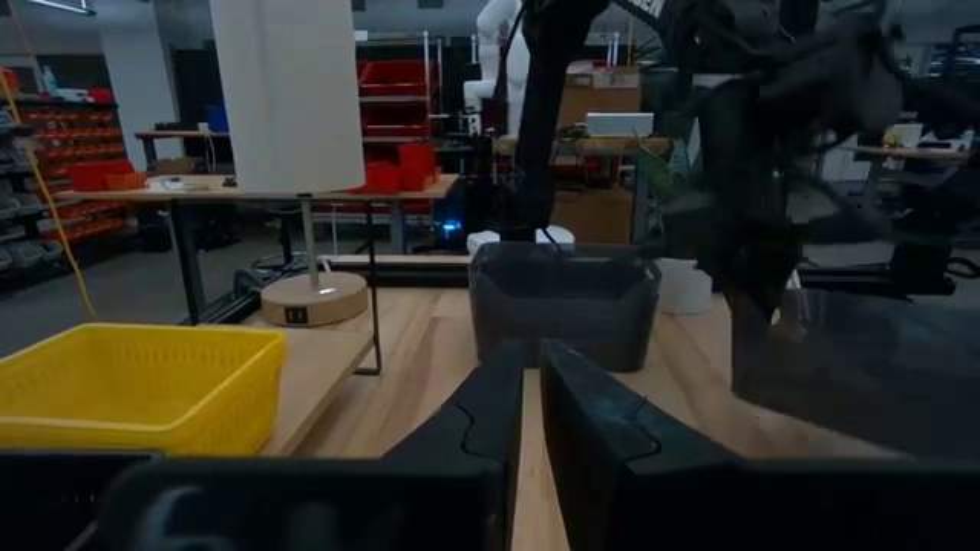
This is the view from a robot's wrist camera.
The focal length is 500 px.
To grasp the yellow basket @ (155, 387), the jaws have to slide left.
To grasp the grey basket @ (601, 282), the jaws have to slide right.
In the gripper's forward direction, the gap from the tips to the yellow basket @ (155, 387) measures 20 cm.
To point right at the yellow basket @ (155, 387), the image-frame shift for the gripper is down.
